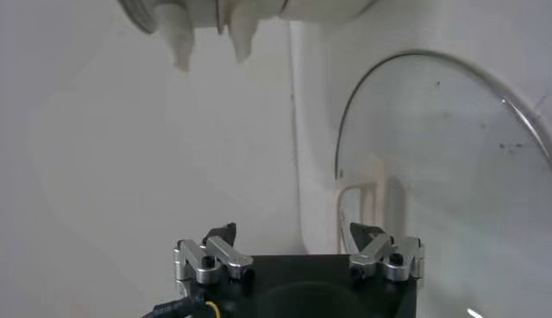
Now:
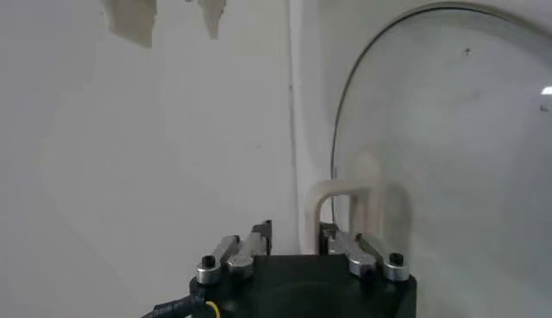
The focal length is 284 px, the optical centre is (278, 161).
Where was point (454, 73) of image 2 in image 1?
[430, 98]
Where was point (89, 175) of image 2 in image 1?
[110, 180]
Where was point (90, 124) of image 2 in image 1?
[111, 133]
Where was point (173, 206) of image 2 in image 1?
[187, 207]
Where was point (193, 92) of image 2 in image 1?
[205, 102]
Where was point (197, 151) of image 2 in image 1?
[209, 156]
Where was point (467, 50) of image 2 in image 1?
[439, 83]
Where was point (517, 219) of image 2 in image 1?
[472, 199]
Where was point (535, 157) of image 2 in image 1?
[481, 157]
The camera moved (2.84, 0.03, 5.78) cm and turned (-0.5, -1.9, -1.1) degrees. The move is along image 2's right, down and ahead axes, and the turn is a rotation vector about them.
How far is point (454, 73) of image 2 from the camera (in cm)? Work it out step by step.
Same point in image 1: (430, 98)
Lens distortion: small
With the camera's turn undone = (430, 98) rotated by (0.5, 1.9, 1.1) degrees = (444, 97)
Shift in y = 97 - 73 = 24 px
Pixels from centre = 97 - 161 = -64 px
Depth = (focal length * move down - pixels from centre * move ahead) / shift = (284 * 0.03 - (-64) * 5.78) / 24 = (8.52 - (-369.92)) / 24 = 378.44 / 24 = 15.8 cm
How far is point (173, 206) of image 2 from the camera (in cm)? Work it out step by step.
Same point in image 1: (187, 207)
Lens distortion: small
With the camera's turn undone = (187, 207) rotated by (0.5, 1.9, 1.1) degrees = (197, 202)
Shift in x = 197 - 173 = 24 px
Pixels from centre = 197 - 278 = -81 px
Depth = (focal length * move right - pixels from centre * move ahead) / shift = (284 * 2.84 - (-81) * 5.78) / 24 = (806.56 - (-468.18)) / 24 = 1274.74 / 24 = 53.1 cm
